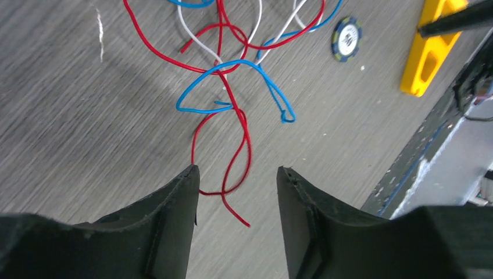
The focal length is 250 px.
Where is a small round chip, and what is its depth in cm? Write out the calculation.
Location: (348, 32)
Opposite edges: (340, 61), (352, 17)
Apparent size = √((352 - 340)² + (61 - 17)²) = 46 px
Actual size ≈ 4.0 cm
Depth = focal length · actual size / apparent size = 250 · 4.0 / 46 = 21.7 cm
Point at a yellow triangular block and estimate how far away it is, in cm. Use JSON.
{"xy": [430, 49], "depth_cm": 30.0}
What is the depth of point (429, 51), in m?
0.306
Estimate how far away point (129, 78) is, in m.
0.149
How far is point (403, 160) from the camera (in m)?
0.397
